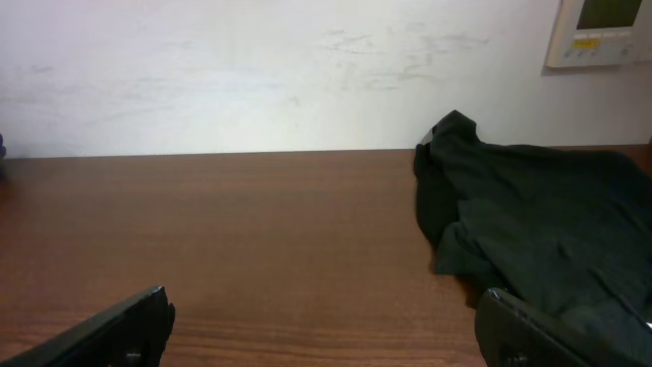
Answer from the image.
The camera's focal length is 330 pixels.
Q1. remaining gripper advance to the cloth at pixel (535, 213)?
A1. ~26.8 cm.

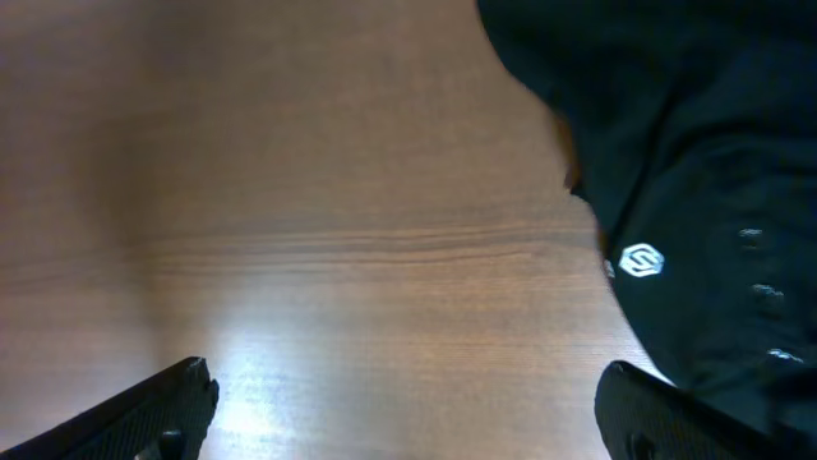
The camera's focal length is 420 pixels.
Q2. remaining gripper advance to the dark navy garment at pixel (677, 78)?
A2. ~19.4 cm.

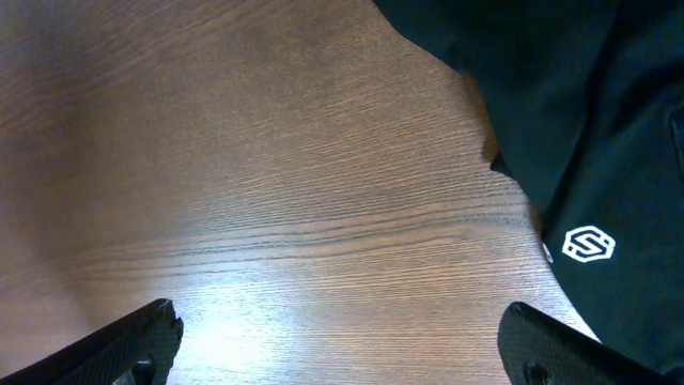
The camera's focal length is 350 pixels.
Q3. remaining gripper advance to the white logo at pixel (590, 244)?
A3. ~8.3 cm.

